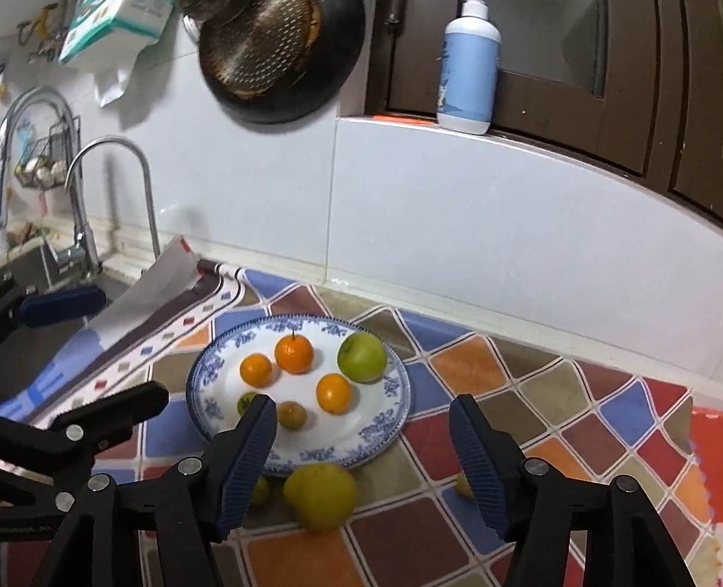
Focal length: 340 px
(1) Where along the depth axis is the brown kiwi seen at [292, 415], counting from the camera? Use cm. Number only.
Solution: 26.5
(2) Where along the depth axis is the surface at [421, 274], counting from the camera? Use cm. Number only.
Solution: 38.6
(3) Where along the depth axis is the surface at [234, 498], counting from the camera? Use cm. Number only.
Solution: 7.0
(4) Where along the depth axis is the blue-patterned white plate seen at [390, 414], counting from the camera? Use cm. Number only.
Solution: 28.8
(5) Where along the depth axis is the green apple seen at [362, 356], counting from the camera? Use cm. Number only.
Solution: 31.4
